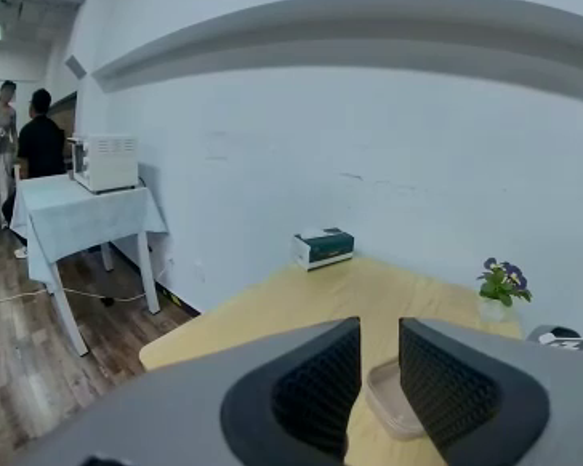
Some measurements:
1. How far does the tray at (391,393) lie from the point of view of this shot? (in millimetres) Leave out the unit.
302
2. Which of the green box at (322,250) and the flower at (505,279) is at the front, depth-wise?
flower
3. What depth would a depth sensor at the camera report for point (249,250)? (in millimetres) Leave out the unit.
1032
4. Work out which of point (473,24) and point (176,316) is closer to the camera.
point (473,24)
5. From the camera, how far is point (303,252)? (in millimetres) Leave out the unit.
638
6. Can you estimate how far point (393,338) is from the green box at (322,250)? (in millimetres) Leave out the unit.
293
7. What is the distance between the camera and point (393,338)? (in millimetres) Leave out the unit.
419
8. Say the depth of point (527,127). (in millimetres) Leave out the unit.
373
